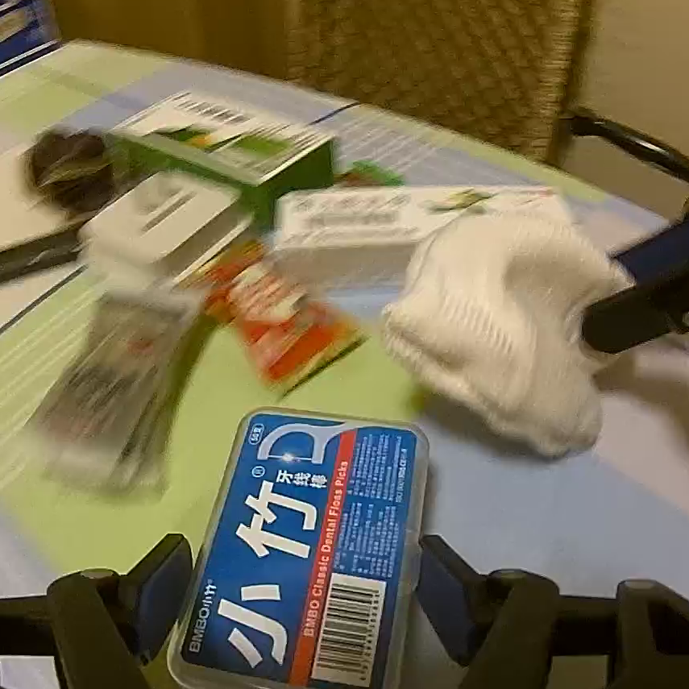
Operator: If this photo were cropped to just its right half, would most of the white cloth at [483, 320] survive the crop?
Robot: yes
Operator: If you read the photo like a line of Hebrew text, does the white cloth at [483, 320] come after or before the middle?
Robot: before
